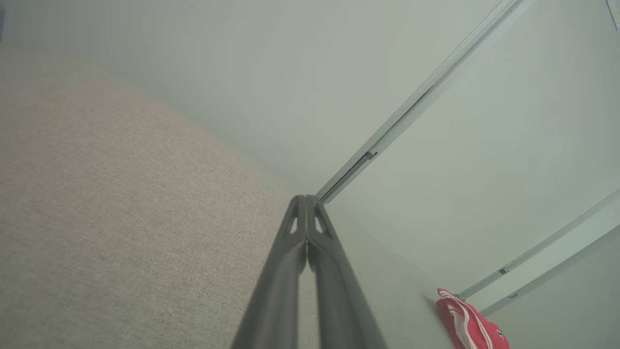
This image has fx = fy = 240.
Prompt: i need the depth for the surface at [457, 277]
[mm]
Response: 1166 mm

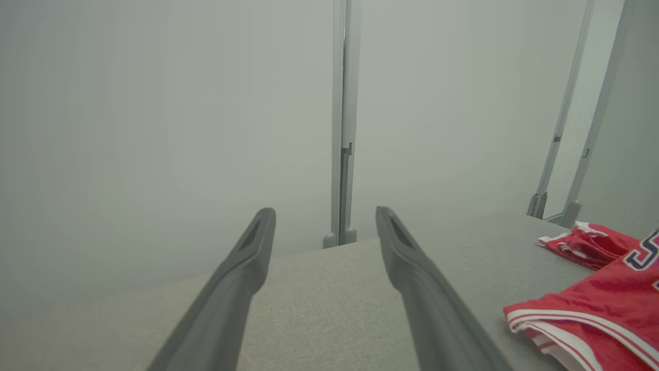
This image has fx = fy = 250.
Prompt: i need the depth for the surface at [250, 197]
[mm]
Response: 621 mm

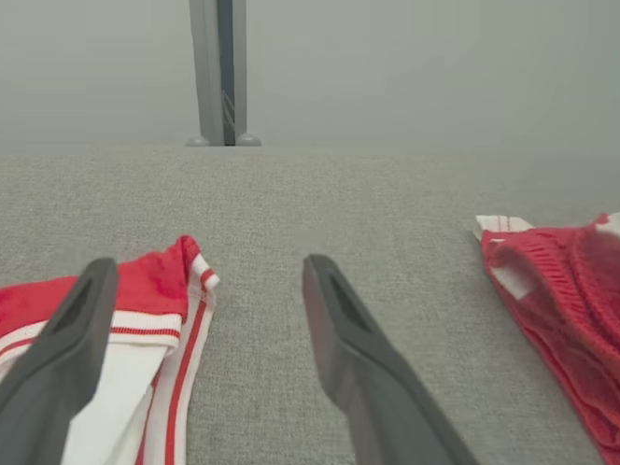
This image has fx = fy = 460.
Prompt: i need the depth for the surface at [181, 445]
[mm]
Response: 166 mm

